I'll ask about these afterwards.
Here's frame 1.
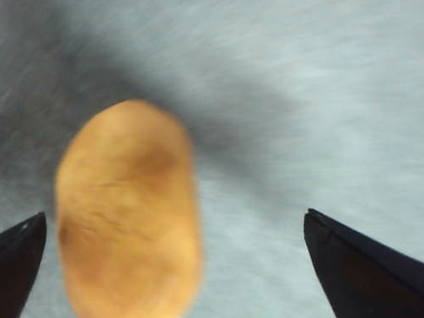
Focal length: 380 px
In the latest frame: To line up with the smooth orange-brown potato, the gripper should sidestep left.
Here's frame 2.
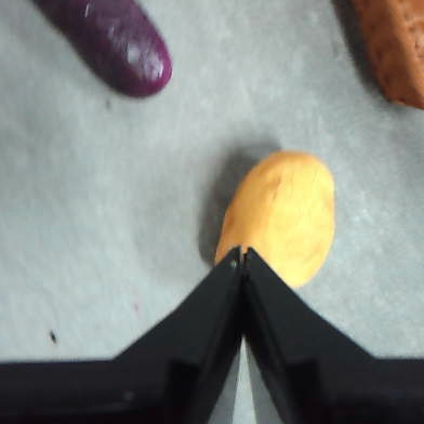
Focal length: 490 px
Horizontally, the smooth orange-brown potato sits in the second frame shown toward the right.
